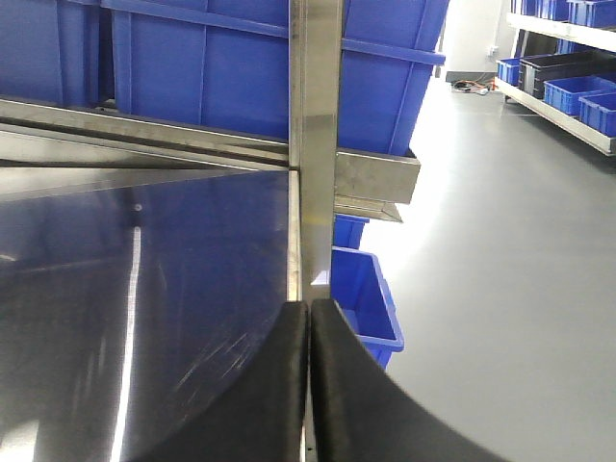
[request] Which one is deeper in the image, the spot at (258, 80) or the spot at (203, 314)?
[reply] The spot at (258, 80).
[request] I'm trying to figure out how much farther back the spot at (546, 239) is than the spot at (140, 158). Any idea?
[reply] About 1437 mm.
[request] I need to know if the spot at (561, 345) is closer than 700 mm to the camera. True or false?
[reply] False.
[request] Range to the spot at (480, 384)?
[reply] About 1337 mm.
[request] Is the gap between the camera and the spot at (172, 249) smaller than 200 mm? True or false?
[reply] False.
